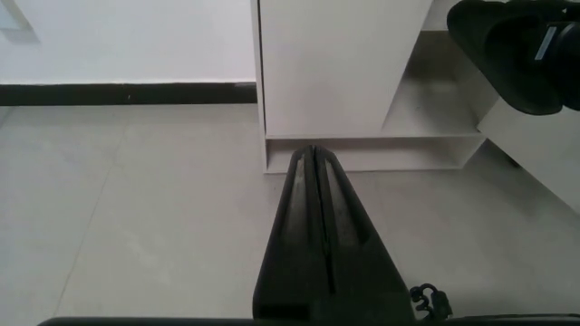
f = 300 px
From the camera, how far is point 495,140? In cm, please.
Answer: I'd say 52.3 centimetres.
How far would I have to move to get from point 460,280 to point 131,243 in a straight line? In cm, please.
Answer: About 58.9 centimetres, straight-line.
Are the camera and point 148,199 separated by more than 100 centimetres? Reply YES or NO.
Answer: NO
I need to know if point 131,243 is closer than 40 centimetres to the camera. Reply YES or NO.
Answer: NO
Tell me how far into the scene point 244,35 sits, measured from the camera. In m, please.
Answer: Its depth is about 0.612 metres.
